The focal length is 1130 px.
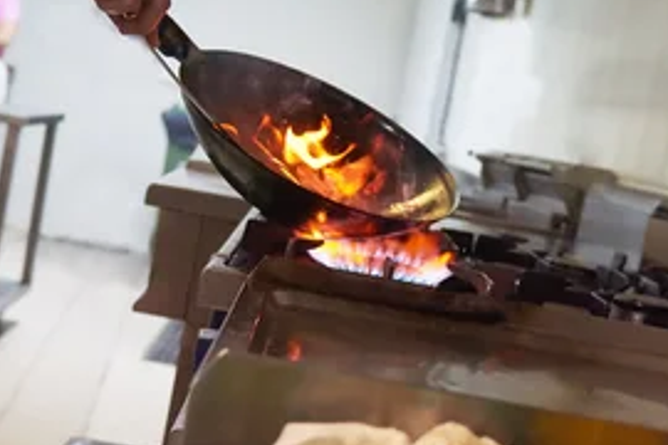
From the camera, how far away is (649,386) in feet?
2.89

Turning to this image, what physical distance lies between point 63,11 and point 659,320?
4528mm

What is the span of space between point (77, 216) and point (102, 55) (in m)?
0.77

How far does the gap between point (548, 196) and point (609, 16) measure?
42cm

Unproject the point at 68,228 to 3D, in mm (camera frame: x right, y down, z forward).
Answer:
(-1265, 28, 5400)

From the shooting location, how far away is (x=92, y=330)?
150 inches

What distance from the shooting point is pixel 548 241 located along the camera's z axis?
180 centimetres

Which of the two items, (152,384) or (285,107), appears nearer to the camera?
(285,107)

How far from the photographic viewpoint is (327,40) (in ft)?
17.2

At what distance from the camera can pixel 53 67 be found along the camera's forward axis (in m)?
5.23

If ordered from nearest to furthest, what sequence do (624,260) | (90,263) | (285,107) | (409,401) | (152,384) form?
1. (409,401)
2. (285,107)
3. (624,260)
4. (152,384)
5. (90,263)

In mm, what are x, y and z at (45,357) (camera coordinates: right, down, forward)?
(-857, 400, 3385)

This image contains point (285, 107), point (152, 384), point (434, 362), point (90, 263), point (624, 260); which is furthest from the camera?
point (90, 263)

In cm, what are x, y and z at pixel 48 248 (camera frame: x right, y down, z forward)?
(-131, 12, 520)

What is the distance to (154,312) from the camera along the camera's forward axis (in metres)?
1.57

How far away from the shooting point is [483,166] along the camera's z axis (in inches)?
99.5

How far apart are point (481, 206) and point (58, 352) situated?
1955 mm

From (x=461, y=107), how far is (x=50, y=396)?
1775 mm

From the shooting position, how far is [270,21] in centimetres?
523

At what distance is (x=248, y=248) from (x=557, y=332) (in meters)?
0.31

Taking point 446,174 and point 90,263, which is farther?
point 90,263

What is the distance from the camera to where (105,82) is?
5.26 metres

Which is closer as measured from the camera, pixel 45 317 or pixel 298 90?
pixel 298 90
